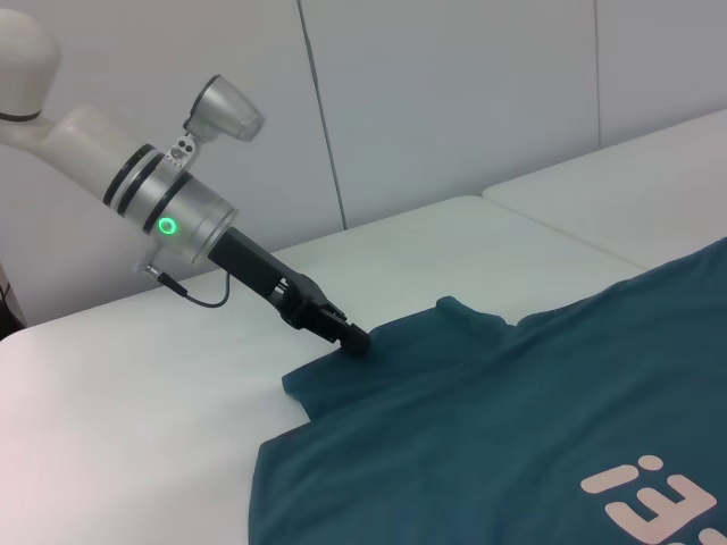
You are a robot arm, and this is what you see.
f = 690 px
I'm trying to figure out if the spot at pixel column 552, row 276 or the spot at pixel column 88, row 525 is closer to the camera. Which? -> the spot at pixel column 88, row 525
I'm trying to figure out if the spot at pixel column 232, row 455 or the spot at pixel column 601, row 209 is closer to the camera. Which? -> the spot at pixel column 232, row 455
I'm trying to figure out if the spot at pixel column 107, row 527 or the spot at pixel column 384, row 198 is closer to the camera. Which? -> the spot at pixel column 107, row 527
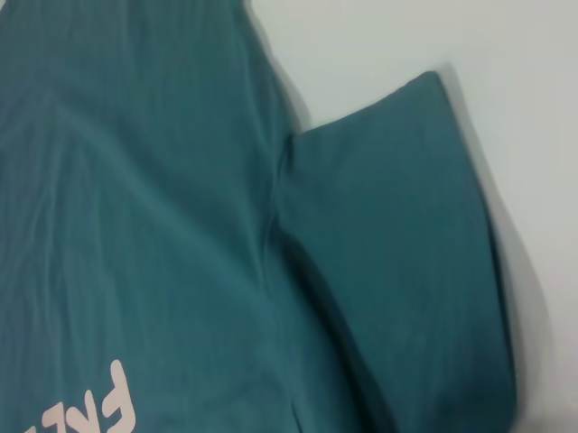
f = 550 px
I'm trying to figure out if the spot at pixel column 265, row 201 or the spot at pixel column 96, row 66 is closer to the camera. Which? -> the spot at pixel column 265, row 201
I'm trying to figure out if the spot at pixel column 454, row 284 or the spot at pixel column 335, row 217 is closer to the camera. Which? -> the spot at pixel column 454, row 284
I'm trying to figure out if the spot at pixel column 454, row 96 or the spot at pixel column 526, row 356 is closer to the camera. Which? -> the spot at pixel column 526, row 356
